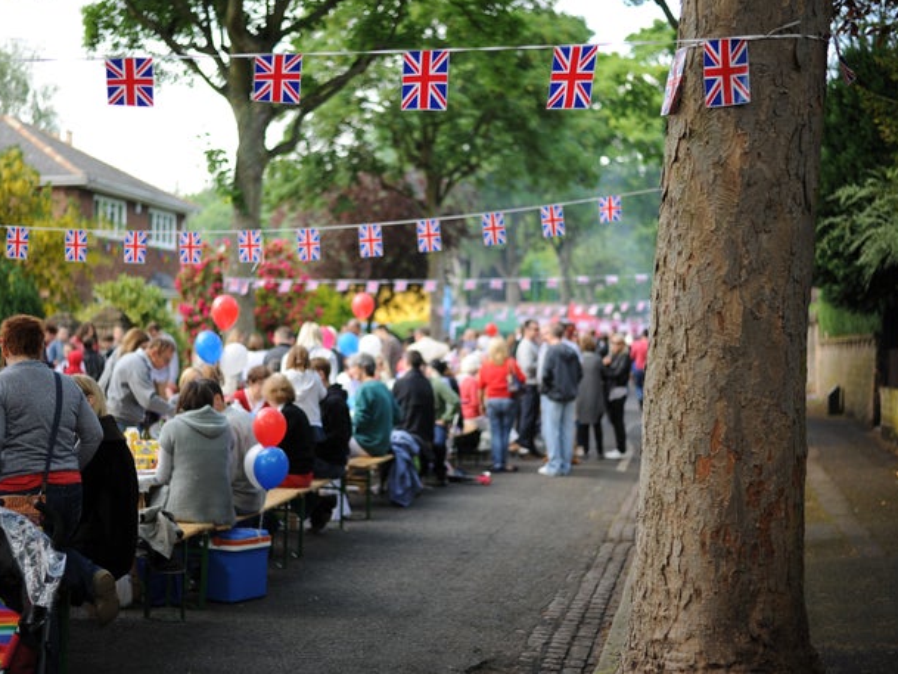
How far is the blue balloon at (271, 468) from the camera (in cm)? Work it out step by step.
Edge pixels: (268, 446), (268, 490)
Actual span ≈ 33.6 cm
Apparent span = 490 − 446 = 44 px
Focal length ≈ 1400 px
Depth = focal length × actual span / apparent span = 1400 × 33.6 / 44 = 1069.1 cm
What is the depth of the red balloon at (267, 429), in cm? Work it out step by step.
Edge pixels: (268, 406), (268, 447)
Actual span ≈ 34.0 cm
Apparent span = 447 − 406 = 41 px
Depth = focal length × actual span / apparent span = 1400 × 34.0 / 41 = 1161.0 cm
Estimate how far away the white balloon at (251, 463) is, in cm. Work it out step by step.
Edge pixels: (256, 443), (255, 488)
Actual span ≈ 34.0 cm
Apparent span = √((256 − 255)² + (488 − 443)²) = 45 px
Depth = focal length × actual span / apparent span = 1400 × 34.0 / 45 = 1057.8 cm
